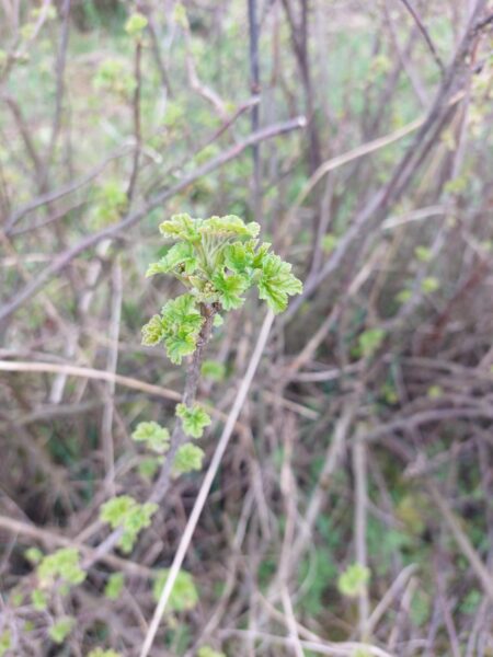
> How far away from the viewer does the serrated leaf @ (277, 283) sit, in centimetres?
approximately 32.9 cm
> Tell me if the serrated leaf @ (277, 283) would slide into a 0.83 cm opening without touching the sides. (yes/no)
no
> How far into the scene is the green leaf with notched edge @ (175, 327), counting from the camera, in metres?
approximately 0.335 m
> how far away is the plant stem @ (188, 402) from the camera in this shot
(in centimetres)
approximately 37.2 cm
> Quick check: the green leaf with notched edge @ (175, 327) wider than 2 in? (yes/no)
no
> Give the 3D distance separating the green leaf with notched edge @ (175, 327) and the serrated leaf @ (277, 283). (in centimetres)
approximately 3.9 cm
